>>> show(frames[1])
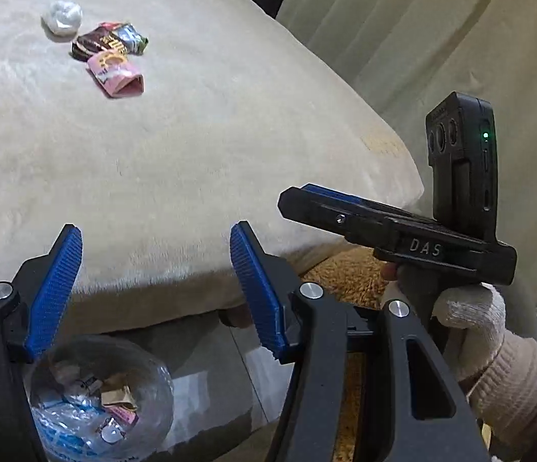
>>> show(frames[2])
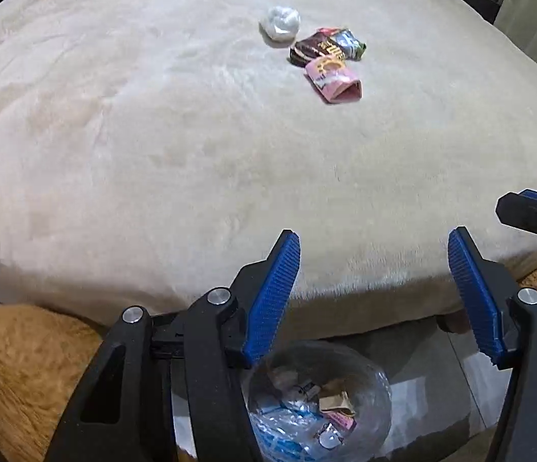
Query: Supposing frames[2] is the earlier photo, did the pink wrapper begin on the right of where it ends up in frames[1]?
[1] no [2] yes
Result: [2] yes
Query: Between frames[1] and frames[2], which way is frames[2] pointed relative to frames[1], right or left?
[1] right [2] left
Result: [2] left
